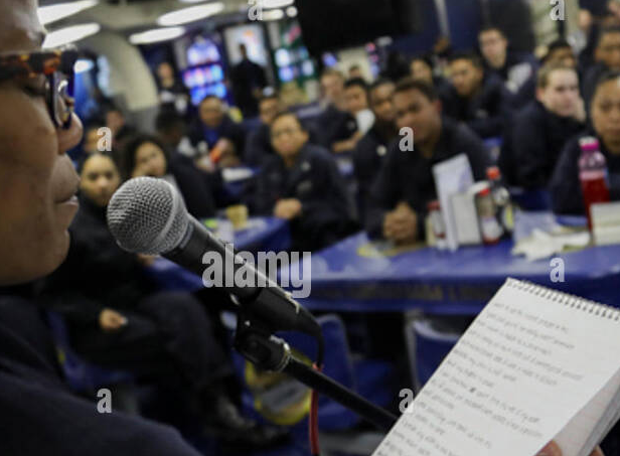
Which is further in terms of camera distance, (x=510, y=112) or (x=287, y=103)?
(x=287, y=103)

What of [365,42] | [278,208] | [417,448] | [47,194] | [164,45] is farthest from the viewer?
[164,45]

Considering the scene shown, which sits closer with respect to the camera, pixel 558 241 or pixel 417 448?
pixel 417 448

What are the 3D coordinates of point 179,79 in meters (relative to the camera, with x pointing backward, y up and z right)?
(-18.16, 2.87, -2.55)

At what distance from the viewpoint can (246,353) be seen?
3.61ft

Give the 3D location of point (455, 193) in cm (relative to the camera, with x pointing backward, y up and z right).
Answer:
(-374, 13, 58)

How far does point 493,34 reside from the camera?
9.54 meters

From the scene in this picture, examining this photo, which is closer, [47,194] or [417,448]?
[47,194]

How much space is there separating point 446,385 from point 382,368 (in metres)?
2.48

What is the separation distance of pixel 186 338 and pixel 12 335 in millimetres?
3718

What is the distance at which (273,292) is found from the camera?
3.60 ft

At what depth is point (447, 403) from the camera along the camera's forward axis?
1030 mm

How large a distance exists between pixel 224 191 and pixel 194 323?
389 centimetres

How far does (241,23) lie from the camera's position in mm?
17965

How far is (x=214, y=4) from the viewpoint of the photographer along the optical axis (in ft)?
45.8

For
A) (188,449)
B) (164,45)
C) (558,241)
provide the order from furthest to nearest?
(164,45) → (558,241) → (188,449)

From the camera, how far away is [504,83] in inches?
365

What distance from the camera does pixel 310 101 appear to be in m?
15.3

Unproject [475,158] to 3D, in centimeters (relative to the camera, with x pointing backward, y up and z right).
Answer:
(-458, 33, 80)

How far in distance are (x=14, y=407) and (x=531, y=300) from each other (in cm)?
66

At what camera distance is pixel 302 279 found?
3.70 m

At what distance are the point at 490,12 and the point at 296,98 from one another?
537 cm
